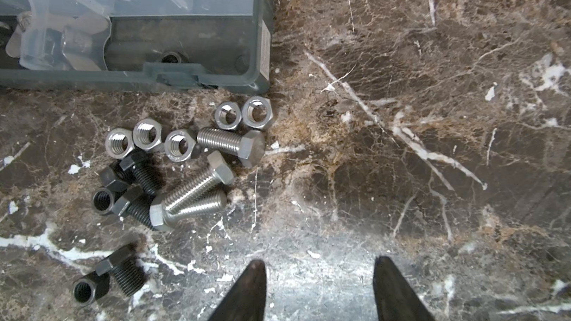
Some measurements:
Q: Should the short black hex-head bolt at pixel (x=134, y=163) go down or up in the frame in order to reach the black nut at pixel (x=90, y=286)?
A: Down
Q: Should the short black hex-head bolt be moved right in order to line up with the stationary gripper? (yes/no)
A: Yes
Q: If the goal is to move the gripper toward the black nut, is the correct sideways direction left or right?
A: Left
